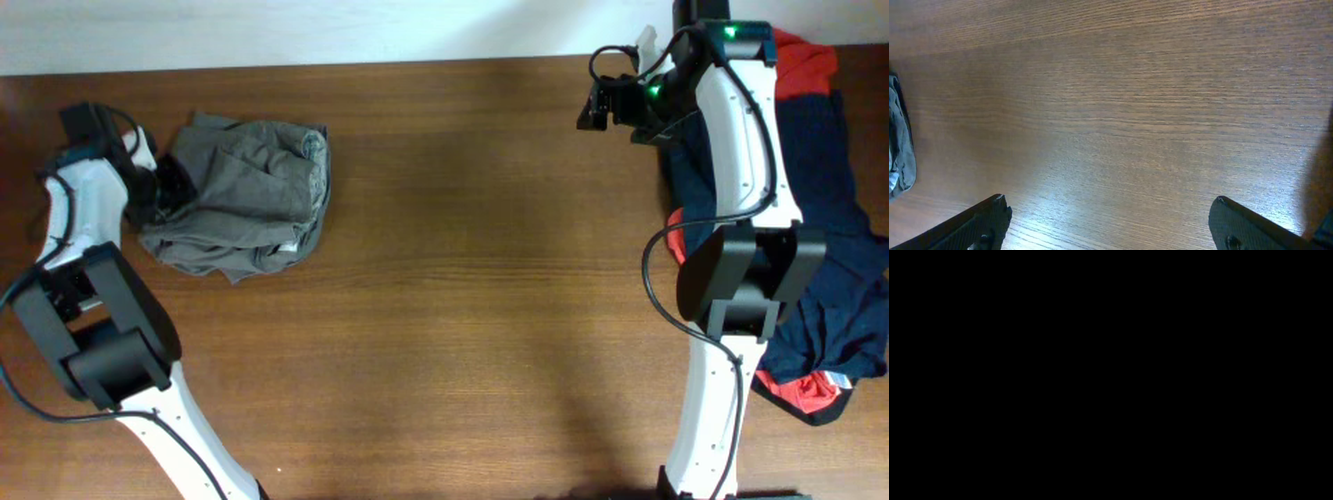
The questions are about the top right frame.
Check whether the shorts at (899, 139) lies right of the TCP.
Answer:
no
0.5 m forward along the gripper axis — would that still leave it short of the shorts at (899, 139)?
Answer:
no
